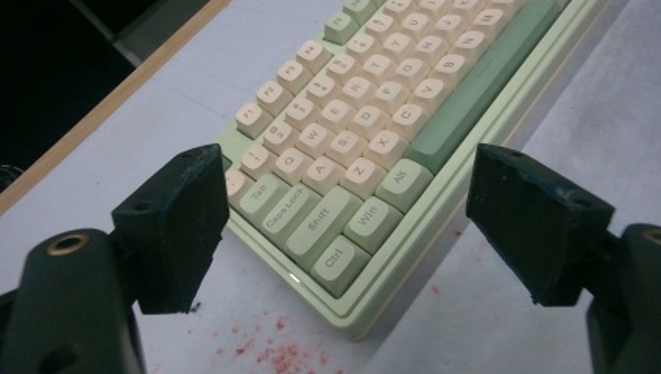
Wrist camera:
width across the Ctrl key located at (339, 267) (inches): 0.9
